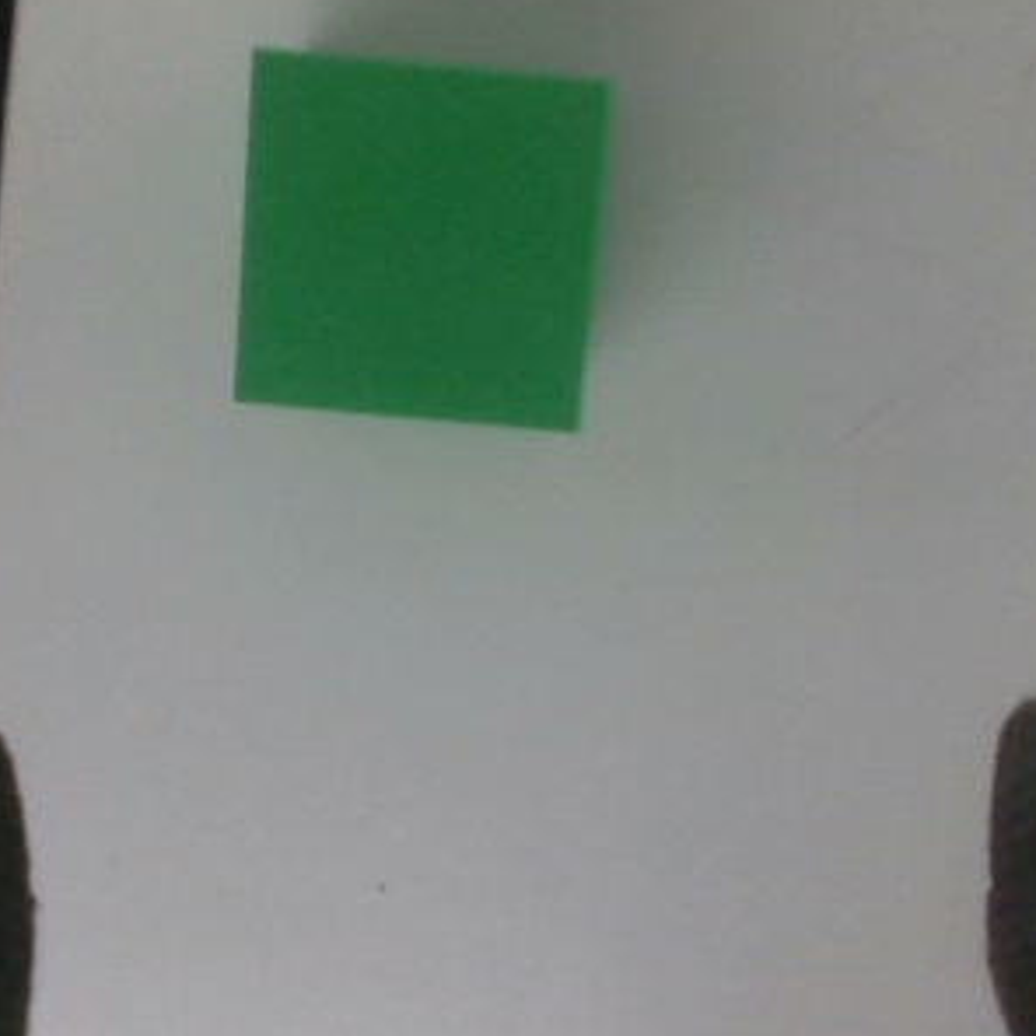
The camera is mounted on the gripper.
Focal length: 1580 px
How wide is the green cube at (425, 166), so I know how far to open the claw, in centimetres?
4.5
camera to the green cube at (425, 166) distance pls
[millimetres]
203
